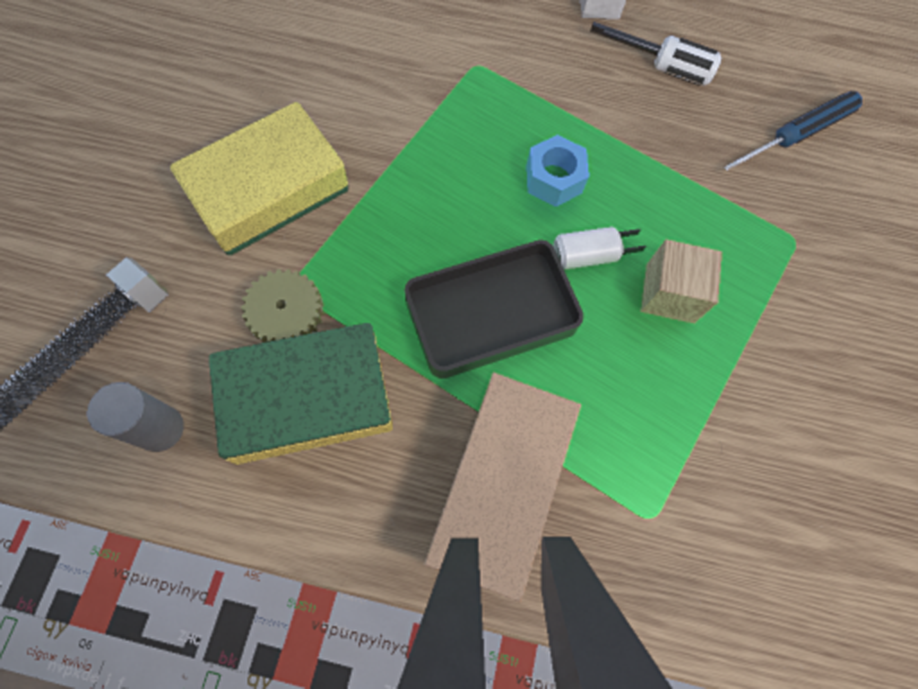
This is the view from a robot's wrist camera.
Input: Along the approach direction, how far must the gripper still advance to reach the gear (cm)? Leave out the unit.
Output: 25.4
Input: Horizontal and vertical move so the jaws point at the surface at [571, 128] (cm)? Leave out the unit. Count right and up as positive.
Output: [7.0, 9.6]
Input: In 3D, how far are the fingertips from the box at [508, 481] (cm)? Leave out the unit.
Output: 17.9
